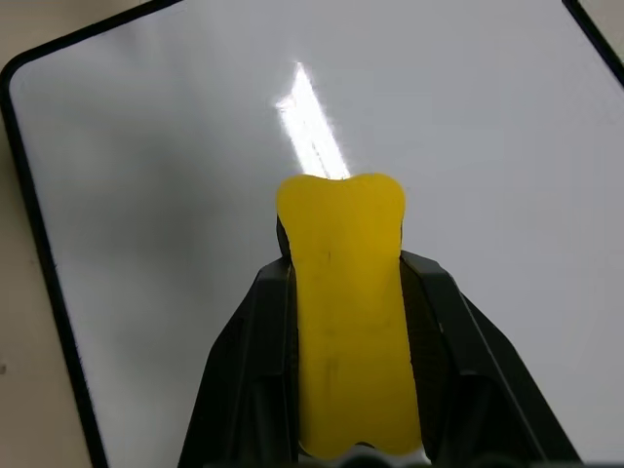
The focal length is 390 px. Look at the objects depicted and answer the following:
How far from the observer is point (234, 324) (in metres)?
0.07

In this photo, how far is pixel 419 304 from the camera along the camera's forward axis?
7.6 cm

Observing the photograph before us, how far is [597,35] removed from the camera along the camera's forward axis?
0.16m

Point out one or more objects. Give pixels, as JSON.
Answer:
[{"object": "whiteboard", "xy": [147, 195]}]

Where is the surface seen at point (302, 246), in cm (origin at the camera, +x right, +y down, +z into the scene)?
(-0.1, 0.3, 8.9)

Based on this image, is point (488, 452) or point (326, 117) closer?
point (488, 452)

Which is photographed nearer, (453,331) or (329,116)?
(453,331)

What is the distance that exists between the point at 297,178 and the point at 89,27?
130 mm

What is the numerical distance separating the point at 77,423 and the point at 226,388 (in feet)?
0.32

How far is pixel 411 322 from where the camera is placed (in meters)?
0.08

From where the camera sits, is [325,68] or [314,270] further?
[325,68]

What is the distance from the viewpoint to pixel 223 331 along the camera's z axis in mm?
69

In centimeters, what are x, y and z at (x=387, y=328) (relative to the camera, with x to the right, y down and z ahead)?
(1.7, 2.0, 8.2)

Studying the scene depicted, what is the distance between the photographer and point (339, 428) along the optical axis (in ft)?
0.24

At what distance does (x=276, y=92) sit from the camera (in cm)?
15.7

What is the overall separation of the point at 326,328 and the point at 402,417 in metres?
0.02

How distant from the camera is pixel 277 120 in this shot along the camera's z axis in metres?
0.15
